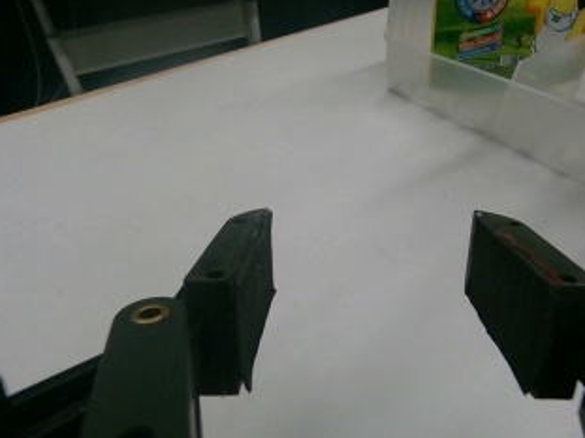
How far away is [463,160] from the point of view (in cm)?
30.0

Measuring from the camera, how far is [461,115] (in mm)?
331

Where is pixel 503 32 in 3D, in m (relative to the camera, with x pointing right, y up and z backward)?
(0.170, 0.150, -0.310)

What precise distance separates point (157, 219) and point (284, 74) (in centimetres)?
23.7

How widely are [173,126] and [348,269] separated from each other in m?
0.217

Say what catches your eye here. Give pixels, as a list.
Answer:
- clear container [535,109]

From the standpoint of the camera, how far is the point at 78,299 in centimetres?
22.9

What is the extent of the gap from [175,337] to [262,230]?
3.7 centimetres

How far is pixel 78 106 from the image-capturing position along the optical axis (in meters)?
0.401

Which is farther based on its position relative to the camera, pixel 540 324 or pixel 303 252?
pixel 303 252

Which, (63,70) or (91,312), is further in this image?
(63,70)

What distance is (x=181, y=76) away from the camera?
17.43 inches

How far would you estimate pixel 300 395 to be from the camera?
0.179m

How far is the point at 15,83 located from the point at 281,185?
153.0 centimetres

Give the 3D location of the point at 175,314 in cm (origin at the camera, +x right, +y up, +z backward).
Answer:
(-1.9, -1.6, -6.9)

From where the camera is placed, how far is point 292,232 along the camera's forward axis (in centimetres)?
25.5

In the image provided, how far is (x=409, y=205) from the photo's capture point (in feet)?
0.874

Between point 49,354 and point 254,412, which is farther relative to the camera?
point 49,354
